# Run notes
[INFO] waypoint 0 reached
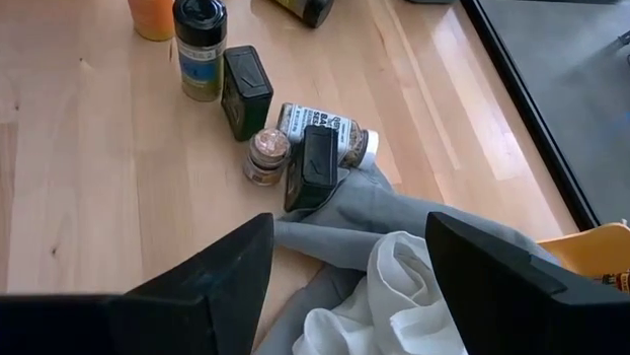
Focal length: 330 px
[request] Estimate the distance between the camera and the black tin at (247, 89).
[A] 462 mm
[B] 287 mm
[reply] B
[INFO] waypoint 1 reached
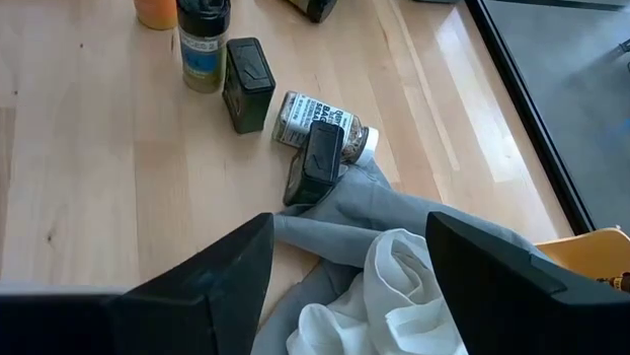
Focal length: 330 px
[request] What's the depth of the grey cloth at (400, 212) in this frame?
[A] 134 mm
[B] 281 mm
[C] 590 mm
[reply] B
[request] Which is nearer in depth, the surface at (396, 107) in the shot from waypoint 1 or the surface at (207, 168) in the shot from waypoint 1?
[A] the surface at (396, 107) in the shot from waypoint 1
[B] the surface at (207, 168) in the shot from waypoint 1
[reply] B
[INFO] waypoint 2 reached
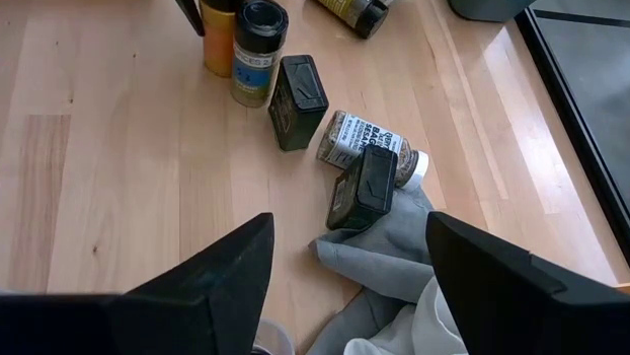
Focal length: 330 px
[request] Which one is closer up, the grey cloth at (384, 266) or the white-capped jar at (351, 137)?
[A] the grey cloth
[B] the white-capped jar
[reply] A
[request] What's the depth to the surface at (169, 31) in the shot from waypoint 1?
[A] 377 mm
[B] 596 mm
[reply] A
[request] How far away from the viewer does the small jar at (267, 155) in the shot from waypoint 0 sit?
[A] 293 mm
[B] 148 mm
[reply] A
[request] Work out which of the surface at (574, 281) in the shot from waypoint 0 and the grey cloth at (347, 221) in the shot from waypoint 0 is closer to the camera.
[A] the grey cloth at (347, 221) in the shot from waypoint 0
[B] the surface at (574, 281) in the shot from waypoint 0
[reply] B
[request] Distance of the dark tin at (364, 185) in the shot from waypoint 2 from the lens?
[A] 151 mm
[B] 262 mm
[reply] B
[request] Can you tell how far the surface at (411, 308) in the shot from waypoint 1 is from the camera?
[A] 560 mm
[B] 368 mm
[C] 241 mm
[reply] C
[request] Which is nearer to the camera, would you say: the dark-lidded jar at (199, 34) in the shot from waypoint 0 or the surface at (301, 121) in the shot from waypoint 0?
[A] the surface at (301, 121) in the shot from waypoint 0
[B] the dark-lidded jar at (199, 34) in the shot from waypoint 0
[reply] B
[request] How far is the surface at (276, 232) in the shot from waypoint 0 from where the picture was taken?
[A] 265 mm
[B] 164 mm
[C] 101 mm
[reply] A
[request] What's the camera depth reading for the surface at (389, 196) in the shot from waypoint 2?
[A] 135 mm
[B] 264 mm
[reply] B
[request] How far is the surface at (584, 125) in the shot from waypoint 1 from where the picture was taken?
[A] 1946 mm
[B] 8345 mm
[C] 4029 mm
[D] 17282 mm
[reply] A
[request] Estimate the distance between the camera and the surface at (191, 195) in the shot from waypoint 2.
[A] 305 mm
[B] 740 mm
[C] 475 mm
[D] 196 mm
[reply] A
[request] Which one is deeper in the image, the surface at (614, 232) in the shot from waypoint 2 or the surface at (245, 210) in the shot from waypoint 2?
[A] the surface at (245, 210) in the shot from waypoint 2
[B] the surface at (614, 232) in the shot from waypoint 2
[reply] B
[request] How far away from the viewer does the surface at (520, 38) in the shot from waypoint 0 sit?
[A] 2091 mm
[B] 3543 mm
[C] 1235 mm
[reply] A
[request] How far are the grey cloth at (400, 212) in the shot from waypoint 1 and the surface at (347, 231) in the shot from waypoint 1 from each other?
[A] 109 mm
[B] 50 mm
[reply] B
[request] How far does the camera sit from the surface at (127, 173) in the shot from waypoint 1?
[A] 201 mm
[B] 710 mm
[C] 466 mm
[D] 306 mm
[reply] D
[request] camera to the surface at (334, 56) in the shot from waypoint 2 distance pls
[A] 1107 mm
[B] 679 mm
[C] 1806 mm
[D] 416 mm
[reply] D
